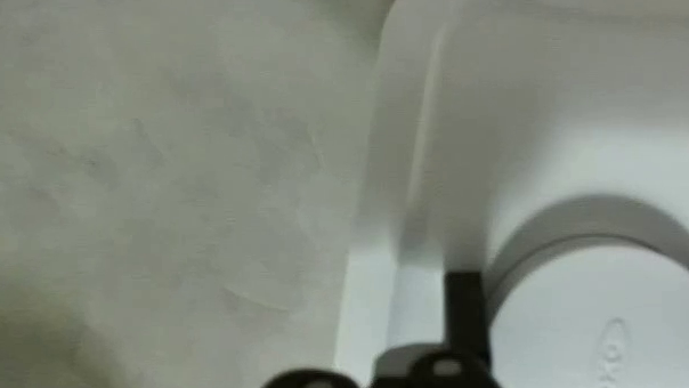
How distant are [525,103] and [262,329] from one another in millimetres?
227

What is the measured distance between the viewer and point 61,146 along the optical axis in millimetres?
371

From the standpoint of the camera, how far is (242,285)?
0.370 m

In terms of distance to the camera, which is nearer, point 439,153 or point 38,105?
point 439,153

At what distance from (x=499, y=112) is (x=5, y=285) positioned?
0.288m

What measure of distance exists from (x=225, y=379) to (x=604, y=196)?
0.814 ft

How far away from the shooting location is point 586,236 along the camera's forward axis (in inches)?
6.62

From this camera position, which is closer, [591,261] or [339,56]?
[591,261]

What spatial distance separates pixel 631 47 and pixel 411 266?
65 mm

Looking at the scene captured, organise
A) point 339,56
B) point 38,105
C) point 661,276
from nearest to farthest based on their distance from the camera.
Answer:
point 661,276, point 339,56, point 38,105

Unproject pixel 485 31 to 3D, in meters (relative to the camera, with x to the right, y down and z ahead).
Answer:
(0.029, -0.033, 0.169)

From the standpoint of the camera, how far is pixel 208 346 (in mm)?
379

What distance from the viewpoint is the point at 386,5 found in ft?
1.086

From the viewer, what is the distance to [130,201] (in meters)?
0.370

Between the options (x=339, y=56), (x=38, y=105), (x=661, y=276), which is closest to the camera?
(x=661, y=276)

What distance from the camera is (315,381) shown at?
4.65 inches

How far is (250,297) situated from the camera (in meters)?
0.370

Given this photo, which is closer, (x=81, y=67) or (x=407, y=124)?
(x=407, y=124)

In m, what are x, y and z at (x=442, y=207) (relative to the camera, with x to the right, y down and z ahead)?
(0.021, 0.003, 0.178)

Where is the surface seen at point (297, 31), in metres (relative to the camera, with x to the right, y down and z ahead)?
(-0.018, -0.064, 0.340)

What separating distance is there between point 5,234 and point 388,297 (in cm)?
25.8

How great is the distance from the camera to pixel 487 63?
0.171 metres
